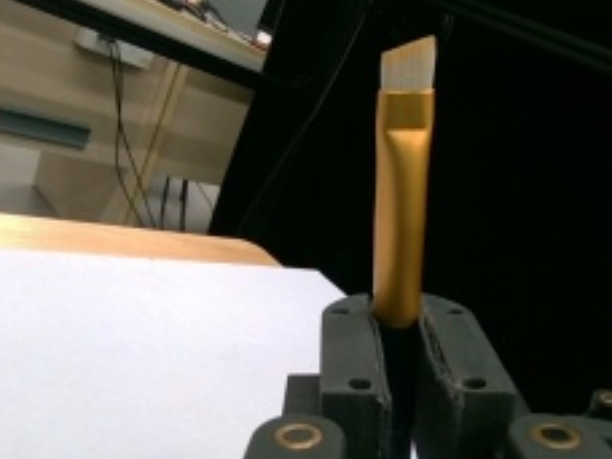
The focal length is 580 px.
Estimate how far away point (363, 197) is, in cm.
145.2
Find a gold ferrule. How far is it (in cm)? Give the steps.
Position in the image: (406, 108)
Opposite edges: (400, 326), (405, 92)
Size in the image = √((405 - 400)² + (326 - 92)²) = 234 px
Actual size ≈ 3.8 cm
Distance from the camera = focal length · actual size / size in the image = 580 · 3.8 / 234 = 9.4 cm
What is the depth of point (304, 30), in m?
1.341
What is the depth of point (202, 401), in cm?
34.2
